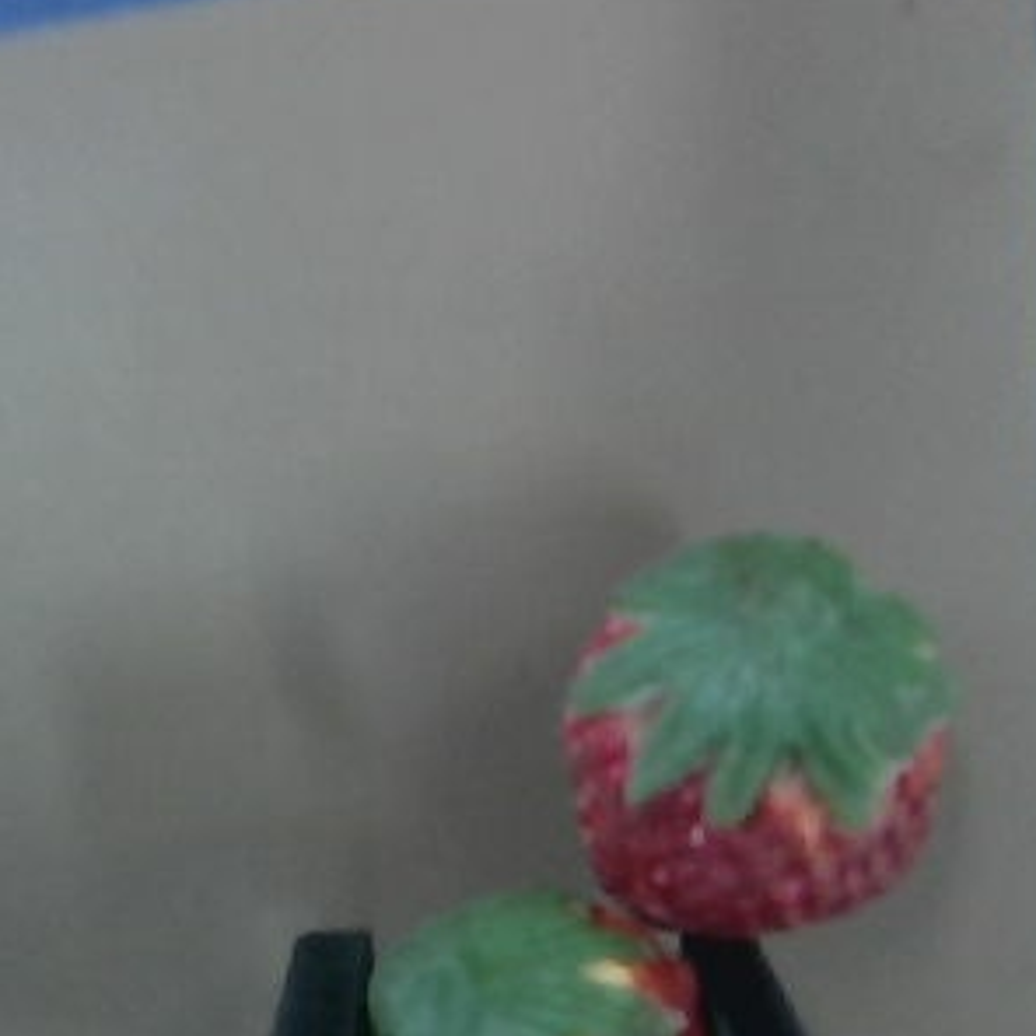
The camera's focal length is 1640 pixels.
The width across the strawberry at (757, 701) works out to 2.9 centimeters.
